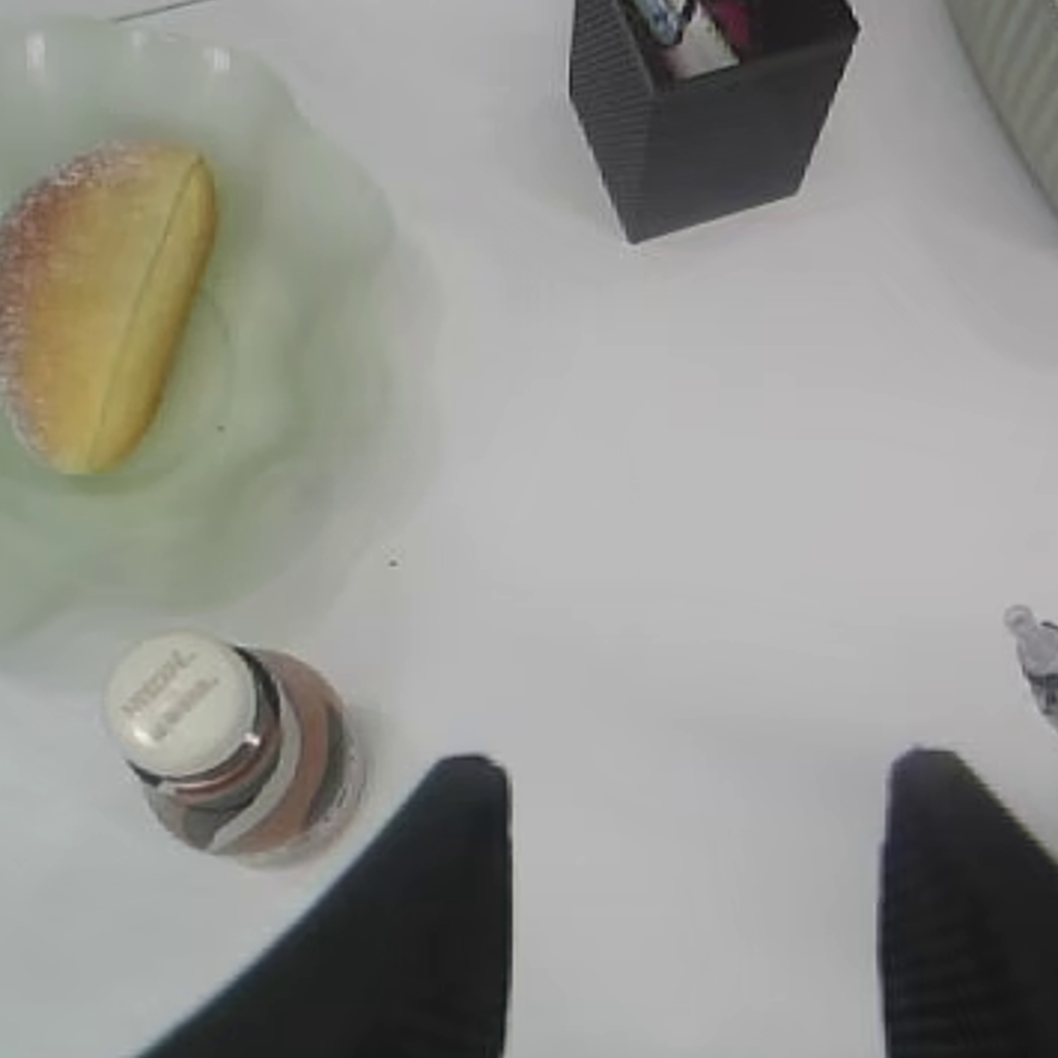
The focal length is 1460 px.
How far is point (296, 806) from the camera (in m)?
0.40
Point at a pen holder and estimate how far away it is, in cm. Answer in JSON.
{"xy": [689, 150], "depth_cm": 50.3}
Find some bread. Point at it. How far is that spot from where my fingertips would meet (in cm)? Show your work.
Where the fingertips would meet: at (697, 860), depth ~ 12.0 cm
Bread: at (102, 251), depth ~ 47.3 cm
Forward = object depth - fingertip depth = 47.3 - 12.0 = 35.3 cm
Right of the fingertips ~ -18.4 cm
Down from the fingertips ~ -10.3 cm
Distance = sqrt(forward**2 + right**2 + down**2) = sqrt(35.3**2 + (-18.4)**2 + (-10.3)**2) = 41.1 cm
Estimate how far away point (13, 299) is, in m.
0.46
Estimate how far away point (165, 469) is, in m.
0.51
